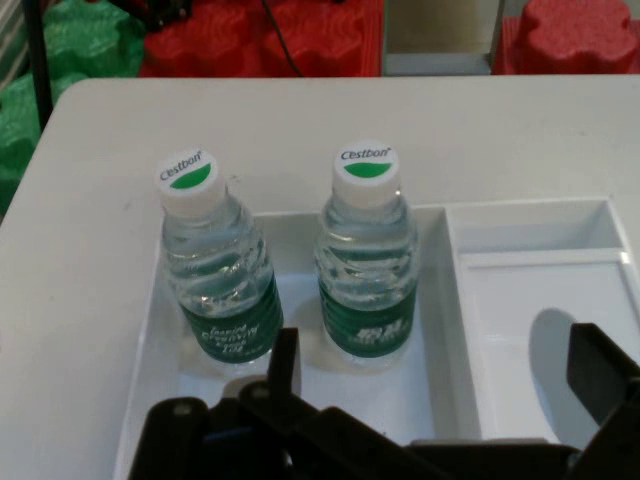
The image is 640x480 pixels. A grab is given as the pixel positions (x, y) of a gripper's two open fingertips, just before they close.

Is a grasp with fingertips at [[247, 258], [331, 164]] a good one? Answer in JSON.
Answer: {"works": false, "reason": "slips"}

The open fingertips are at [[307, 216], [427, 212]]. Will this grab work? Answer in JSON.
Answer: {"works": true}

